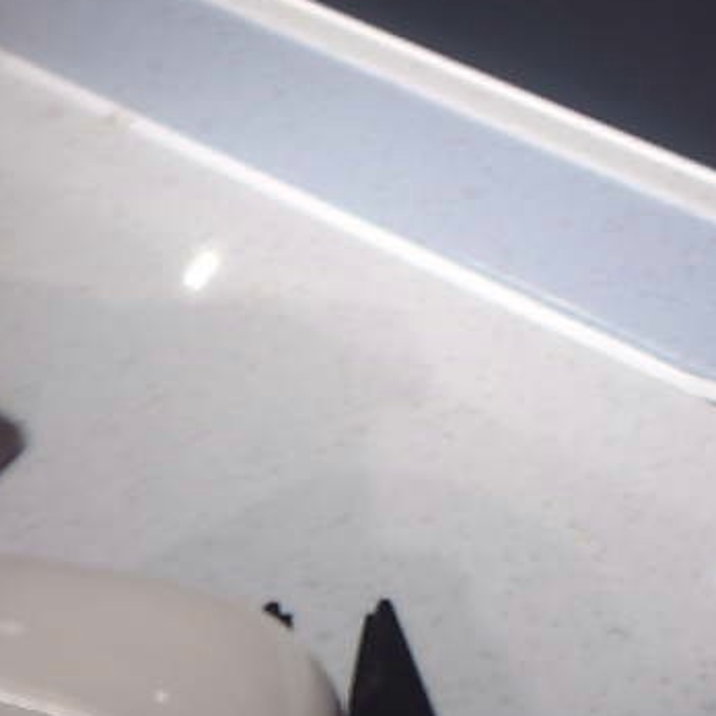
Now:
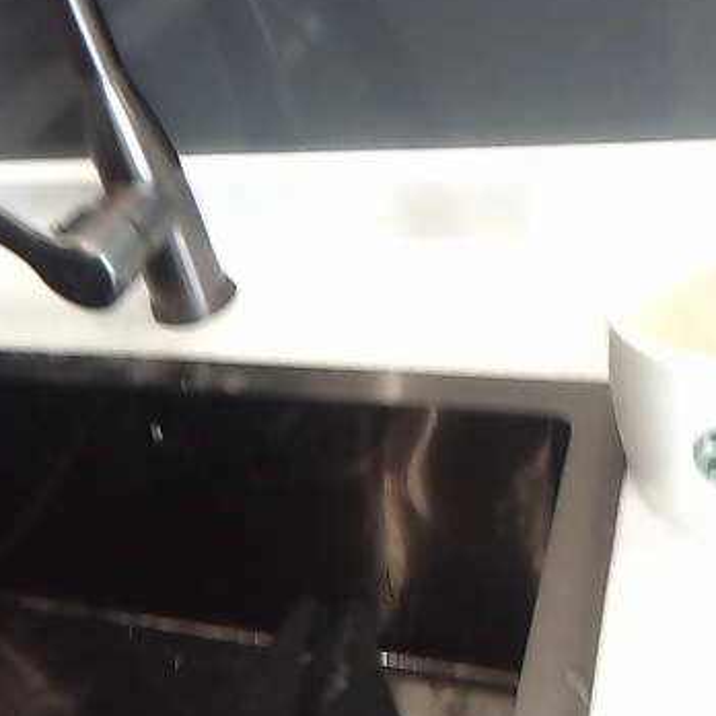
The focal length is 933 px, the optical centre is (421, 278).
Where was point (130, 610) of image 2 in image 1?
out of view
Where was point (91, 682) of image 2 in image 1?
out of view
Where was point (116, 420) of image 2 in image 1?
out of view
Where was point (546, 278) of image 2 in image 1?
[67, 183]
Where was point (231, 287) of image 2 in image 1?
out of view
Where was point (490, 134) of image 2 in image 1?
out of view
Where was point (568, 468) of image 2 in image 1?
out of view
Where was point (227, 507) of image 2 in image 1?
out of view
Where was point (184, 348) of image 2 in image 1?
out of view
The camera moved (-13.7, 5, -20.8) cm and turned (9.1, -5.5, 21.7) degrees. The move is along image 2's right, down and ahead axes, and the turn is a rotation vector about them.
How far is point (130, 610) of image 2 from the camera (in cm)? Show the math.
In image 1: out of view, so can't triangulate
Estimated depth ≈ 60.5 cm
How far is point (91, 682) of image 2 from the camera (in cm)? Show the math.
In image 1: out of view, so can't triangulate
Estimated depth ≈ 57.6 cm
